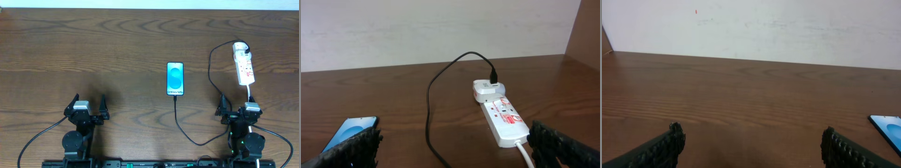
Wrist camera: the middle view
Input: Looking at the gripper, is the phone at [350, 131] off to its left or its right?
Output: Left.
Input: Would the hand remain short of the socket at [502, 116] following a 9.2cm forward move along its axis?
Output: Yes.
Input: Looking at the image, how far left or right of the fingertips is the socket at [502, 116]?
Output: 10.8cm right.
